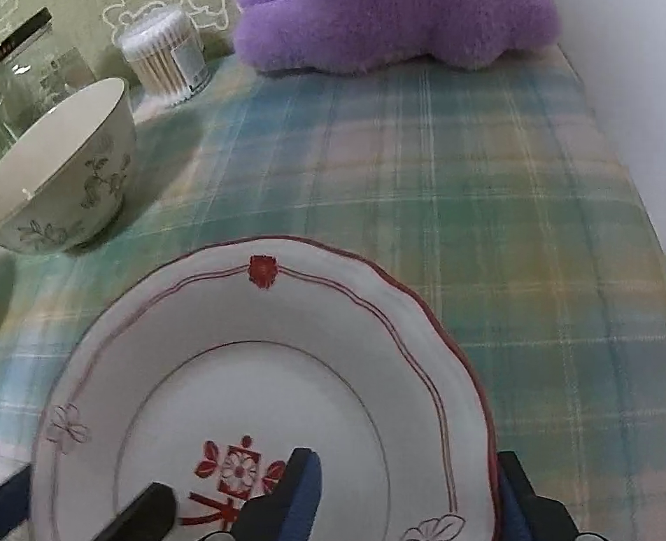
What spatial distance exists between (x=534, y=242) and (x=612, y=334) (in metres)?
0.052

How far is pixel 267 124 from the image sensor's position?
0.267m

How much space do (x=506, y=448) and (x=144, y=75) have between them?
0.356 m

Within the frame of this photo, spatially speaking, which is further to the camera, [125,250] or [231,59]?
[231,59]

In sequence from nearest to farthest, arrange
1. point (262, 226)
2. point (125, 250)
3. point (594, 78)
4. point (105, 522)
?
point (105, 522)
point (262, 226)
point (125, 250)
point (594, 78)

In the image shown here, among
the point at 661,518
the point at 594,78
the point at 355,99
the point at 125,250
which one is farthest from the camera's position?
the point at 594,78

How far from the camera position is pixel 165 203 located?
9.74 inches

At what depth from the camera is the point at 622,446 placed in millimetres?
115

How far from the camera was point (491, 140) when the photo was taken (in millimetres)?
215

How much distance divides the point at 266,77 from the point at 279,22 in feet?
0.178

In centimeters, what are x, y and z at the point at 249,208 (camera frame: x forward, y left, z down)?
(22.3, 4.4, -3.3)

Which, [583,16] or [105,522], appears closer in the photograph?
[105,522]

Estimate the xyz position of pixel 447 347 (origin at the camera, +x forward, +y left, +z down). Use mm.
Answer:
(117, -32, 21)

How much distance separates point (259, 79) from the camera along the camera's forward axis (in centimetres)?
31.3

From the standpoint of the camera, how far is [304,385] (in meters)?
0.149

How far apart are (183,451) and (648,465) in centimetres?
17.3

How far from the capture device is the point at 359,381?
136mm

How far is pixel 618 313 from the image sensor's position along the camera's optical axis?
0.144 m

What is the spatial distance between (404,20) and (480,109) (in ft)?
0.263

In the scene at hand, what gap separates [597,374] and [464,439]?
2.77 inches

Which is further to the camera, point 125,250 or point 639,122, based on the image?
point 639,122

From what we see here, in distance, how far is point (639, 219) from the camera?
167 millimetres

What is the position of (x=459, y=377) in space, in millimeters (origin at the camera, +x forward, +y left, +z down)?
(111, -34, 29)
